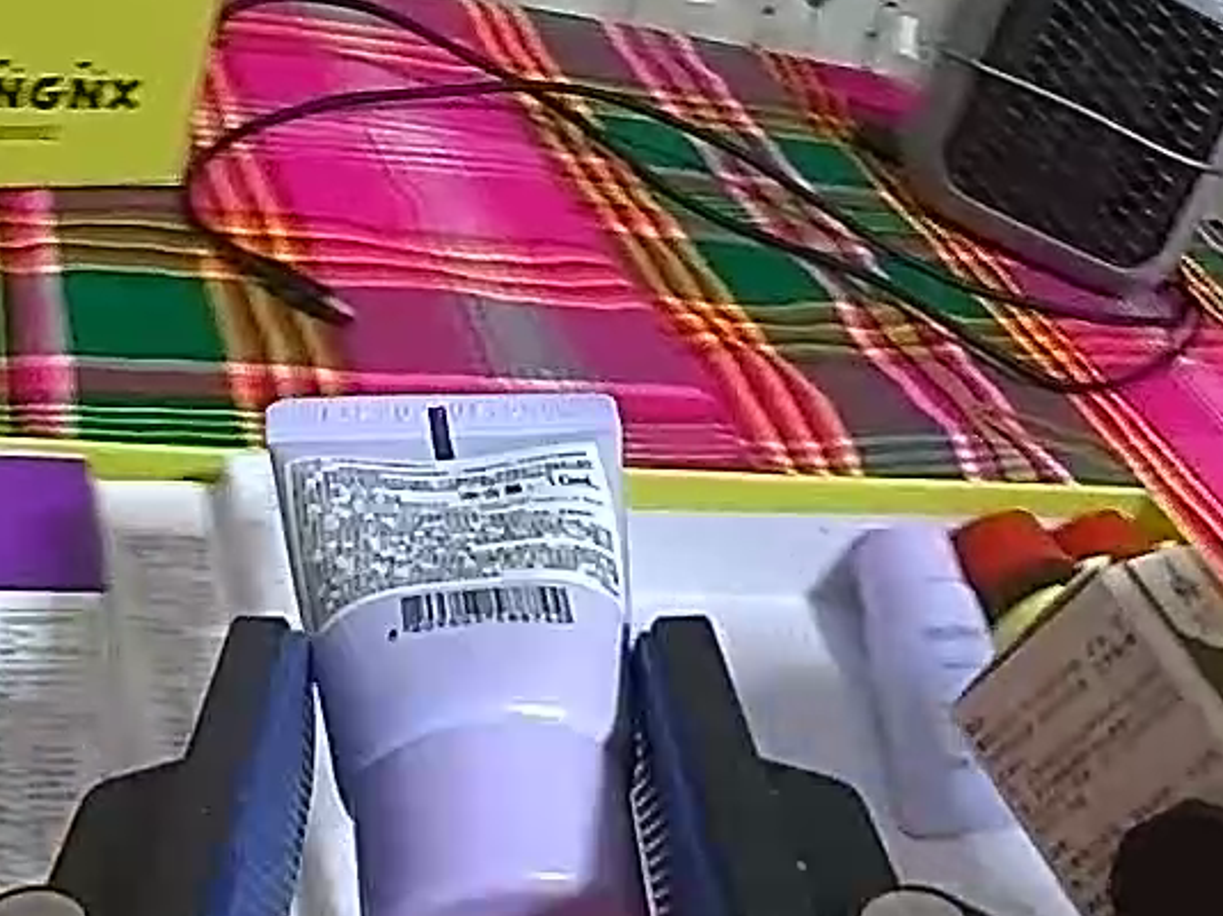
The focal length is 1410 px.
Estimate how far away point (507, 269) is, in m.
0.393
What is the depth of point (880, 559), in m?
0.291
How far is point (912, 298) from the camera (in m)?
0.447
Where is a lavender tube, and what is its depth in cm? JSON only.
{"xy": [461, 699], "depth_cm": 11.2}
